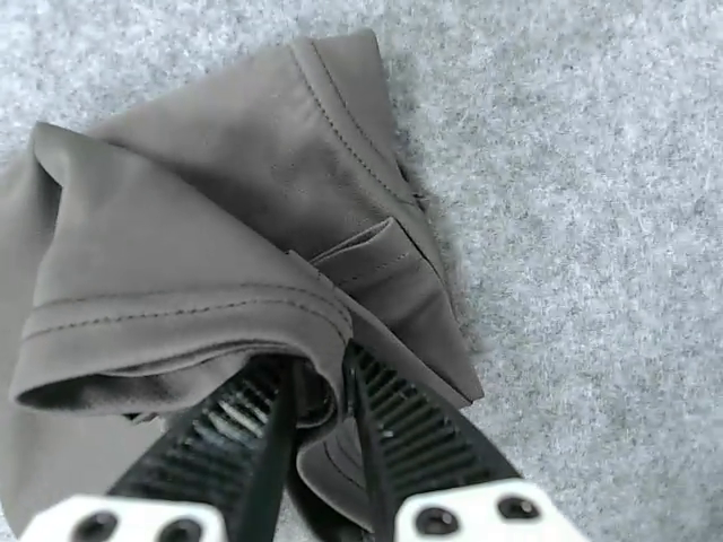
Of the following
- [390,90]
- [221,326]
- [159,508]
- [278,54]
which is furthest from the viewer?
[390,90]

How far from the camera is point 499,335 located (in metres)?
0.195

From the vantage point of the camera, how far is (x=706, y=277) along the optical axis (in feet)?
0.637

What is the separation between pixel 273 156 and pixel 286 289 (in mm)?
56

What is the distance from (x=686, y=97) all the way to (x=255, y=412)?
18.4cm

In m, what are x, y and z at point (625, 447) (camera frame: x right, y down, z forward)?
(0.110, 0.072, 0.204)

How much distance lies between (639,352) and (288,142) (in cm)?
15.4

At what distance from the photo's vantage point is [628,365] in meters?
0.199

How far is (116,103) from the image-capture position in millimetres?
178

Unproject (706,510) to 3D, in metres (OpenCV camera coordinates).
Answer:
(0.148, 0.101, 0.210)

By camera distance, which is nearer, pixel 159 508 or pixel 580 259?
pixel 159 508

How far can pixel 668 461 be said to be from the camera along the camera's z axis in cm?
20.5

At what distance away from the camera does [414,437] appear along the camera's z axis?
92 mm

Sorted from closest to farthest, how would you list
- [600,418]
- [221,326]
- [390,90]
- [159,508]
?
[159,508] → [221,326] → [390,90] → [600,418]

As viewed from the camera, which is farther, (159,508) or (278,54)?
(278,54)

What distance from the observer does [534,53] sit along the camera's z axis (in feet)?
0.587

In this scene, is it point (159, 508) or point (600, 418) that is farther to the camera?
point (600, 418)

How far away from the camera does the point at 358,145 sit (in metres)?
0.162

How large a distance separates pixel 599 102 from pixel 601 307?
0.075 metres

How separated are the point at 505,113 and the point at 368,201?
0.061 metres

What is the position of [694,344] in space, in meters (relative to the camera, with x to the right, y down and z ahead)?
(0.133, 0.031, 0.198)

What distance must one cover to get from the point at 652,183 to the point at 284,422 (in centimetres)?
16.1

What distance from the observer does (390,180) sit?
166 mm
